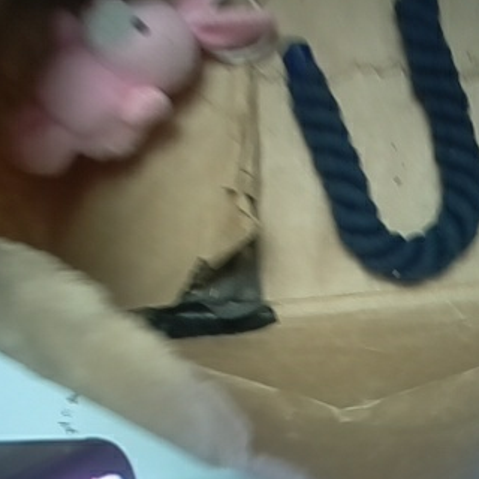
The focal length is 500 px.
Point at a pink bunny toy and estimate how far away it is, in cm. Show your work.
Location: (127, 54)
Edge pixels: (84, 11), (168, 112)
Size in pixels = sqrt((168 - 84)^2 + (112 - 11)^2) = 131 px
Actual size ≈ 4.3 cm
Distance = focal length * actual size / size in pixels = 500 * 4.3 / 131 = 16.4 cm
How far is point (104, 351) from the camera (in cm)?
7.9
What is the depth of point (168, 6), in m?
0.175
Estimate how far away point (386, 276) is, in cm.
19.5
